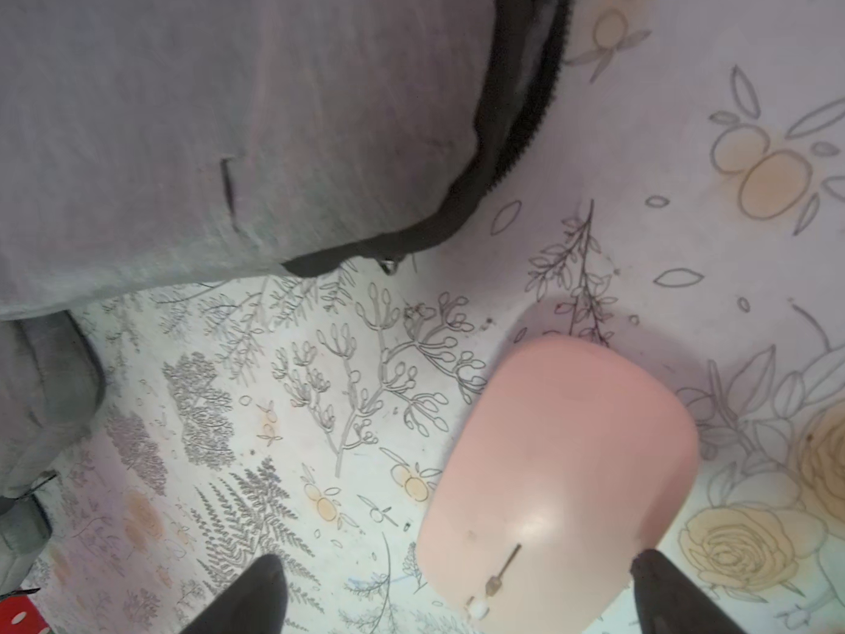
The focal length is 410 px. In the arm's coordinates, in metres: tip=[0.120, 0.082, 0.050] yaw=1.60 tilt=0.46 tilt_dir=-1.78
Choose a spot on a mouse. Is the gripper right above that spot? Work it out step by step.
Mouse: pixel (557, 494)
Going straight down, the gripper lands at: (499, 513)
Gap right in the picture ≈ 0.015 m
Gap up in the picture ≈ 0.011 m
Picture right, in the arm's axes = (cos(yaw), sin(yaw)) = (cos(1.60), sin(1.60)) = (-0.029, 1.000)
Picture up, in the arm's axes = (-sin(yaw), cos(yaw)) = (-1.000, -0.029)
Move = gap right * picture right + gap up * picture up = 0.015 * (-0.029, 1.000) + 0.011 * (-1.000, -0.029) = (-0.011, 0.015) m
Target = tip + move = (0.120, 0.082) + (-0.011, 0.015) = (0.109, 0.097) m
Distance to move = sqrt((-0.011)^2 + 0.015^2) = 0.019 m
Lined up (within 0.02 m)? 0.019 < 0.02, so yes
